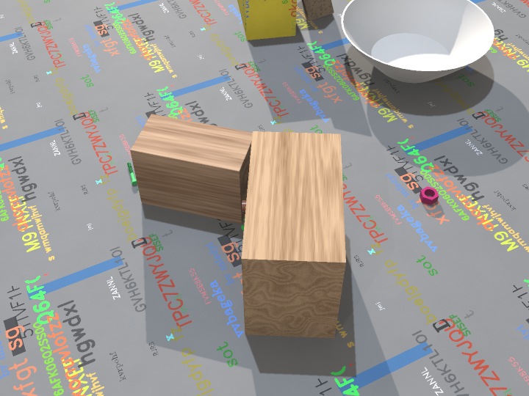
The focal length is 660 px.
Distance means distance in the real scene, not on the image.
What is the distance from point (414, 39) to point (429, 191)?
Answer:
20.6 cm
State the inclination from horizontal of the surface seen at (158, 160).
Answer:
90 degrees
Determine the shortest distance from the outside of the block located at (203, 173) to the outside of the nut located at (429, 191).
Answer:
13.3 cm
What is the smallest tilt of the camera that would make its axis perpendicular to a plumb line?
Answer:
49 degrees
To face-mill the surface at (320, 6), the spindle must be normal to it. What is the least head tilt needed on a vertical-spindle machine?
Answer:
90 degrees
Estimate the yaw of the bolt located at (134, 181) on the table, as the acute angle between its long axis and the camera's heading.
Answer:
19 degrees
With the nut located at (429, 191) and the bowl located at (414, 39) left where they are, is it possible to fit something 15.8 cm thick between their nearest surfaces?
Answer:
nope
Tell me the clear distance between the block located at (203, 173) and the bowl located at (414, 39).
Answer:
15.4 cm
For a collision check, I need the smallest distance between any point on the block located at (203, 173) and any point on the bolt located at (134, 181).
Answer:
1.0 cm
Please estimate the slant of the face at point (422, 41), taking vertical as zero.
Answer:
90 degrees
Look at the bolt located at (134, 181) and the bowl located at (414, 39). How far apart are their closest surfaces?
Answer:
22.7 cm
